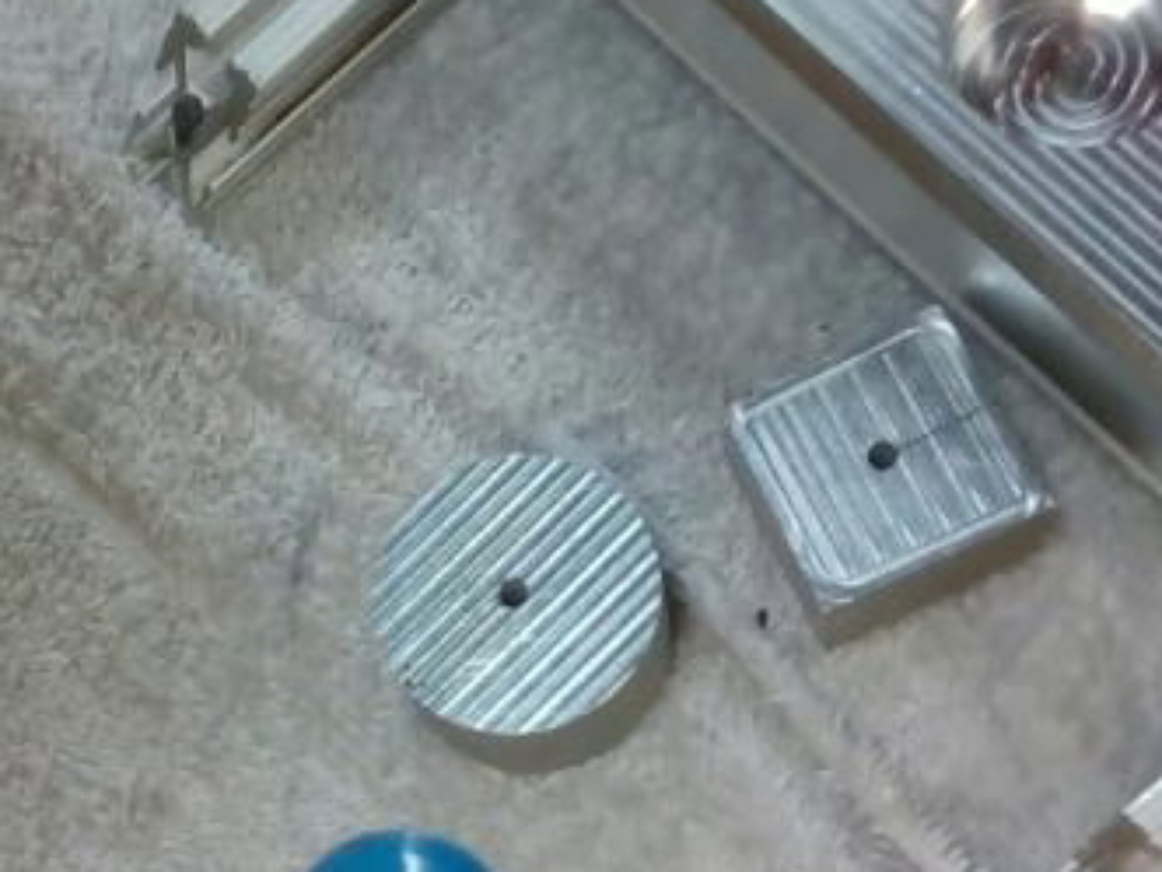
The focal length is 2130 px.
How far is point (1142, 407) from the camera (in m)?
0.326
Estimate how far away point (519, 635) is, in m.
0.355
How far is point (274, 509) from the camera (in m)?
0.402
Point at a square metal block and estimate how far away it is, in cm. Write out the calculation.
Position in the image: (887, 474)
Edges: (772, 533), (998, 422)
Span in the image = sqrt((998 - 772)**2 + (533 - 422)**2) = 252 px
Actual span ~ 4.0 cm
Distance = focal length * actual span / span in the image = 2130 * 4.0 / 252 = 33.8 cm
